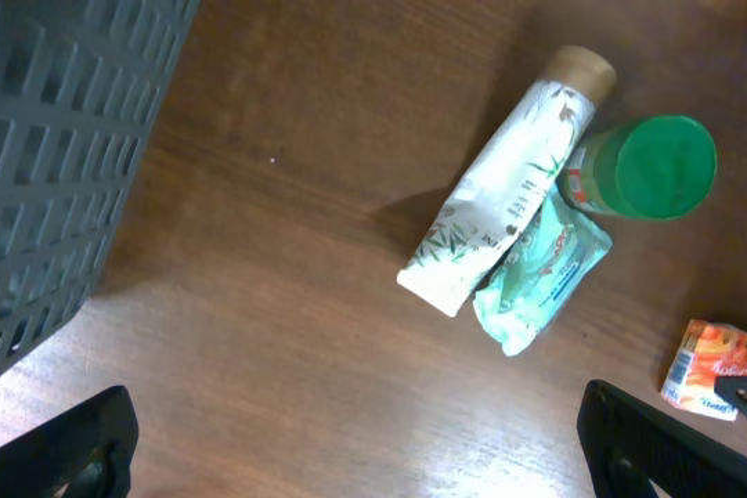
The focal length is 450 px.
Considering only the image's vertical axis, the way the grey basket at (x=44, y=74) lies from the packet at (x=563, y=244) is up.
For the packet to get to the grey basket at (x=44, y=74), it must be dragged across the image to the left.
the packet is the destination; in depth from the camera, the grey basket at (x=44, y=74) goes farther
